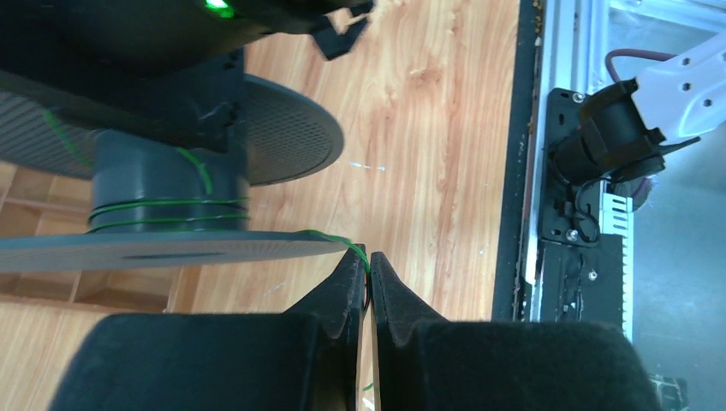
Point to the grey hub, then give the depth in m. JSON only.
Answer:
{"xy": [163, 183], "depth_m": 0.174}

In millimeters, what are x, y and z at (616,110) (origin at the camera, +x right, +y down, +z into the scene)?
(218, -87, 322)

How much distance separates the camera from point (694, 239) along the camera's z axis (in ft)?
1.471

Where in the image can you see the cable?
(330, 237)

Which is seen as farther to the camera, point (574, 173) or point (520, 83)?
point (520, 83)

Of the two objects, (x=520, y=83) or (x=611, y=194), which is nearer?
(x=611, y=194)

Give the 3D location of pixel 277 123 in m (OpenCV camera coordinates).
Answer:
(-0.048, -0.044, 0.192)

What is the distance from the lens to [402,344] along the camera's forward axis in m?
0.042

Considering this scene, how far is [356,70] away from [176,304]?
0.329 m

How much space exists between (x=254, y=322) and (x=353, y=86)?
449 millimetres

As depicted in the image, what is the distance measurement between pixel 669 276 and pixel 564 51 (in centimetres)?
31.4

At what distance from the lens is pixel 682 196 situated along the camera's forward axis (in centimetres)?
46.0

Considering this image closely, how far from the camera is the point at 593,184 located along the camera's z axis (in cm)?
43.1

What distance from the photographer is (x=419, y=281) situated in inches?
16.00

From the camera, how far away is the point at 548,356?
32 mm

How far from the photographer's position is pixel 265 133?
201 mm

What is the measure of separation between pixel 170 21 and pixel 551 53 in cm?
54.2

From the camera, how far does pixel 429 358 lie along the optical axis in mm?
32

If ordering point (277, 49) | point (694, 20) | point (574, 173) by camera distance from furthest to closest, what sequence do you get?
point (694, 20)
point (277, 49)
point (574, 173)
